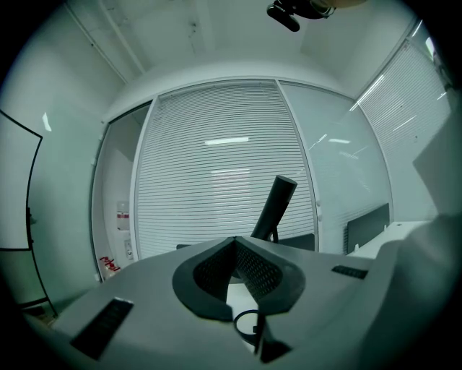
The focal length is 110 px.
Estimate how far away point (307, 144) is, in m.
0.656
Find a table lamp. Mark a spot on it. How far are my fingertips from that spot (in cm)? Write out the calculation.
Where the fingertips would meet: pixel (240, 234), depth ≈ 11.0 cm
Table lamp: pixel (274, 206), depth ≈ 21.0 cm
Ahead = object depth - fingertip depth = 21.0 - 11.0 = 10.0 cm
Right of the fingertips ≈ 7.7 cm
Down from the fingertips ≈ -0.8 cm
Straight-line distance = √(ahead² + right² + down²) = √(10.0² + 7.7² + (-0.8)²) = 12.6 cm
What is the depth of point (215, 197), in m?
0.618
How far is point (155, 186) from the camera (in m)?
0.645
